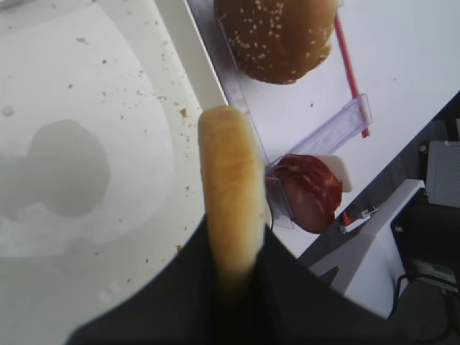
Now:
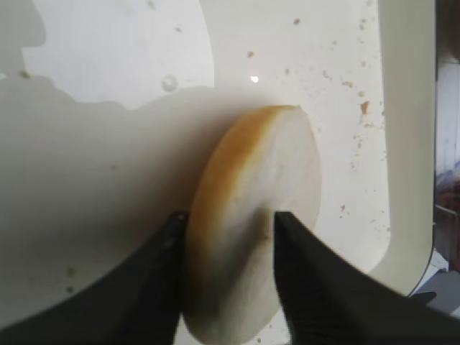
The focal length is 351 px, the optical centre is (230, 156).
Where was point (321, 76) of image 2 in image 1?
[136, 94]
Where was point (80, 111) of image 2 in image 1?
out of view
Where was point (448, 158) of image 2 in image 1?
[283, 144]
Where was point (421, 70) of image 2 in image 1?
[210, 81]
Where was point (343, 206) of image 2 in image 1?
[187, 187]
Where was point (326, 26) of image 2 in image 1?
[130, 62]
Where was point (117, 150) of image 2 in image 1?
out of view
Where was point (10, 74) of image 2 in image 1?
out of view
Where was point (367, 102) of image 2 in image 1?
[185, 108]
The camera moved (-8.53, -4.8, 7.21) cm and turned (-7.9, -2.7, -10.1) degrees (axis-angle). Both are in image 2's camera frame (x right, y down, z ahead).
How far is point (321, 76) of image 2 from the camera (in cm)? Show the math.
Same point in image 1: (136, 94)
Lens distortion: small
Without the rotation = (136, 94) rotated by (7.9, 2.7, 10.1) degrees = (167, 29)
Disparity in x = 167 - 321 = -154 px
Pixels from centre = 167 - 230 = -63 px
Depth = (focal length × move right - pixels from centre × move ahead) / disparity = (351 × (-8.53) - (-63) × 7.21) / (-154) = (-2994.03 - (-454.23)) / (-154) = -2539.8 / (-154) = 16.5 cm
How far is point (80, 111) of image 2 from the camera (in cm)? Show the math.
Same point in image 1: out of view, so can't triangulate
Depth ≈ 11.4 cm
